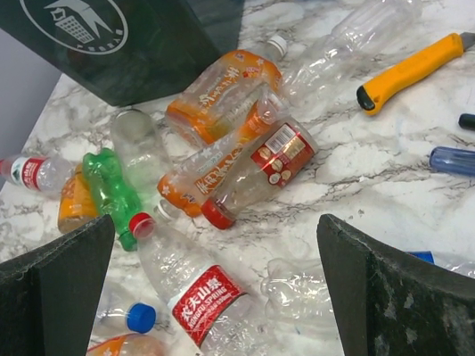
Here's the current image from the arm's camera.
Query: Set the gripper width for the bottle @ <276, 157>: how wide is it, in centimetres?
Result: 5.6 cm or so.
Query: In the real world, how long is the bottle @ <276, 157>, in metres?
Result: Estimated 0.146 m.
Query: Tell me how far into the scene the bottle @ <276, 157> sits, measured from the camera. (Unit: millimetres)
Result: 377 mm from the camera.
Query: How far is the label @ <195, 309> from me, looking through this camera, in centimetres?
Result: Close to 33.9 cm.
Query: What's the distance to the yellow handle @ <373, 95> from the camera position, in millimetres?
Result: Its depth is about 382 mm.
